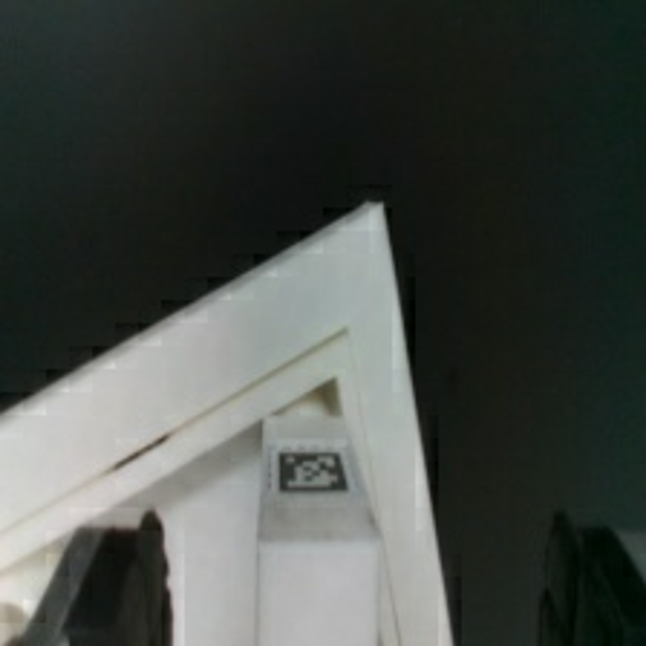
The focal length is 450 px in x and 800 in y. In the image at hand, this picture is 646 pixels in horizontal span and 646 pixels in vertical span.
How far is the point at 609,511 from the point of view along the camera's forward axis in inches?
8.46

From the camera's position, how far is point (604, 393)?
209 millimetres

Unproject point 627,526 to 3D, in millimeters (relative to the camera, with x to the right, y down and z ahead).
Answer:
(142, 56, 217)

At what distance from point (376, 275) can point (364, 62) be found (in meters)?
0.053

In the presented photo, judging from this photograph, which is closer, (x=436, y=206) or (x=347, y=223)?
(x=347, y=223)

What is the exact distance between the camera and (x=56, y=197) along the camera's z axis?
17.4cm

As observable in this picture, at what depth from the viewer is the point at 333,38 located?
18.1 cm

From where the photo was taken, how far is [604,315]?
0.205 m

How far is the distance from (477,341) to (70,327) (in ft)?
0.550

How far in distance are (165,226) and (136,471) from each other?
0.179 feet

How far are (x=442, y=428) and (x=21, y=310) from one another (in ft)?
0.570

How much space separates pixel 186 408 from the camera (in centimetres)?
16.1

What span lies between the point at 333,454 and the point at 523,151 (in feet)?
0.373

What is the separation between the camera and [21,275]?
17.5 cm

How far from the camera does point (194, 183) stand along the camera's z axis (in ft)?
0.590

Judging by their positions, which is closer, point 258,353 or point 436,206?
point 258,353

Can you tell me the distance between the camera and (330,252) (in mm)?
161

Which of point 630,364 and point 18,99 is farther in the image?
point 630,364

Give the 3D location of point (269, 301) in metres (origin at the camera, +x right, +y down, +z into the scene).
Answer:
(-0.020, -0.003, 0.160)

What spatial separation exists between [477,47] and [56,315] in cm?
17.8

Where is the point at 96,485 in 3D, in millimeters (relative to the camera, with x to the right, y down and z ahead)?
(-81, 33, 160)
